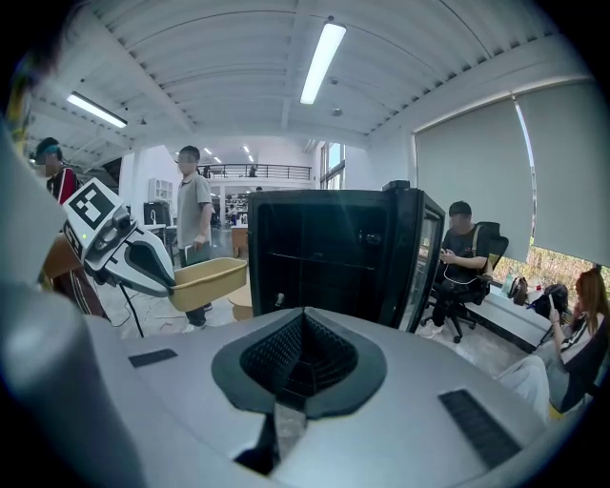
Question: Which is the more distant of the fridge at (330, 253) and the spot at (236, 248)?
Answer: the spot at (236, 248)

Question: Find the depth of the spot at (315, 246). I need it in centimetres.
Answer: 35.4 cm

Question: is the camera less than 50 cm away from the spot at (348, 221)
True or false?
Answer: true

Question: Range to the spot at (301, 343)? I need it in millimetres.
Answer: 97 mm

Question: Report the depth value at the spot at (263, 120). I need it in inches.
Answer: 86.0 in

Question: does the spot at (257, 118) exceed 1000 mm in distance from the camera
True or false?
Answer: true

